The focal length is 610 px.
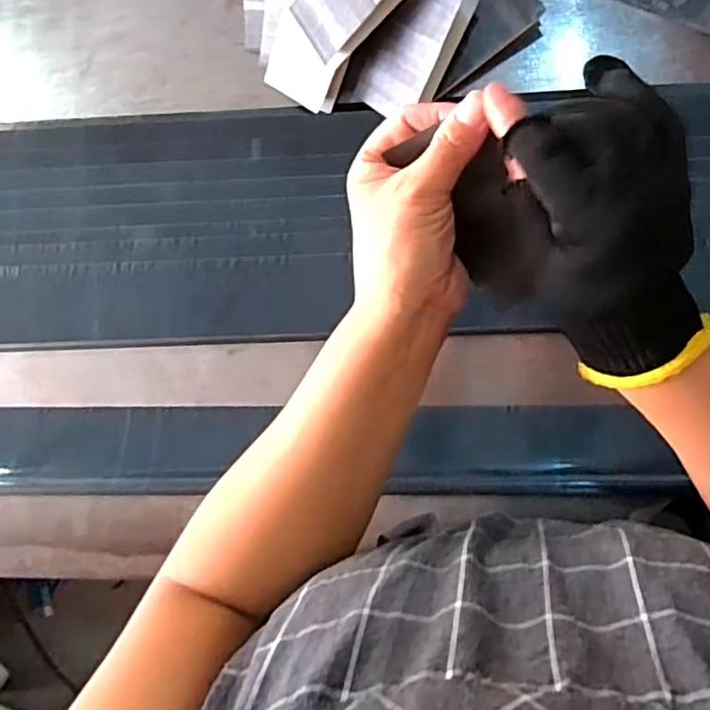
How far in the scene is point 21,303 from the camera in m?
0.585

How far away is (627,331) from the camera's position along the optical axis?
0.272 metres

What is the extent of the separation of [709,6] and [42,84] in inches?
23.26

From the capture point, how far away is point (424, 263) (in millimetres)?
285

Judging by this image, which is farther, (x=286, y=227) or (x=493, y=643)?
(x=286, y=227)

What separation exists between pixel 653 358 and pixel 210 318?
36.2 cm

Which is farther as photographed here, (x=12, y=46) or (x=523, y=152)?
(x=12, y=46)

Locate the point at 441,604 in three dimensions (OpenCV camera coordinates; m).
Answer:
(0.040, 0.099, 0.279)

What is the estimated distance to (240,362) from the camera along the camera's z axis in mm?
556

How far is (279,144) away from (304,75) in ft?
0.199

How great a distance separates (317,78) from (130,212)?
194 mm

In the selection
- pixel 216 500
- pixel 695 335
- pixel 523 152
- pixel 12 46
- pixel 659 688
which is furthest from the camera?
pixel 12 46

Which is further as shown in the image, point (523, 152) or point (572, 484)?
point (572, 484)

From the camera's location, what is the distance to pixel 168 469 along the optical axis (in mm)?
574

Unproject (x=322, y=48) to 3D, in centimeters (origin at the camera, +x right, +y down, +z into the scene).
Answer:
(-2.6, -24.4, 45.8)

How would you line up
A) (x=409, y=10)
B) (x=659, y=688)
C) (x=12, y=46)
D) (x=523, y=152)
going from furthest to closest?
(x=12, y=46) → (x=409, y=10) → (x=523, y=152) → (x=659, y=688)

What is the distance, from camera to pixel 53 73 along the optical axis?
1.895 ft

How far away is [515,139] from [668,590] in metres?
0.200

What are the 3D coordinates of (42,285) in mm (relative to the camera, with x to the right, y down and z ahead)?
(-258, -68, 577)

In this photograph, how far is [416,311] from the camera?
0.966 feet

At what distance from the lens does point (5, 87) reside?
595 mm

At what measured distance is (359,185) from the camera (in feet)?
1.001

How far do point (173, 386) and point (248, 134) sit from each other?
0.225 meters
